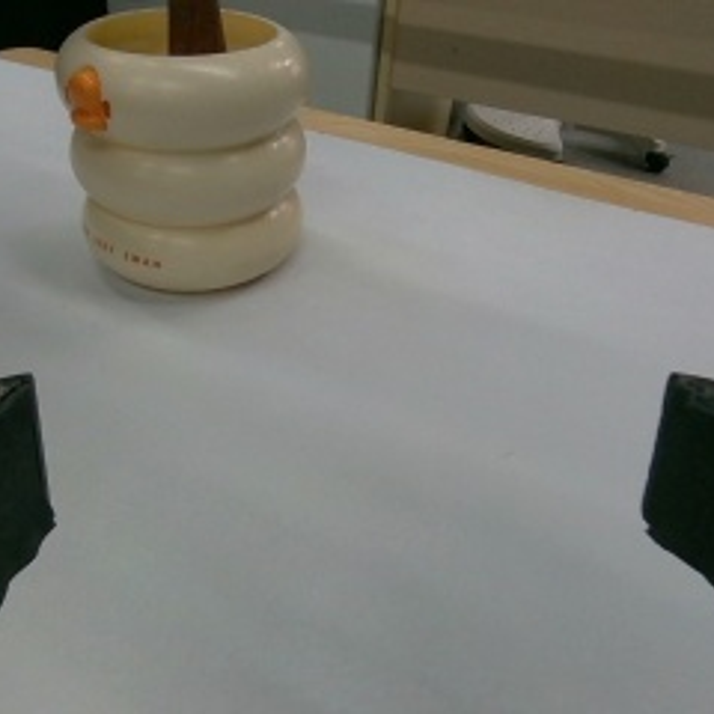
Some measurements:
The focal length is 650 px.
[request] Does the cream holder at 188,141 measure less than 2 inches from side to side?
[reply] No.
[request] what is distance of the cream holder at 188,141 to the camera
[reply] Roughly 24.4 centimetres from the viewpoint.
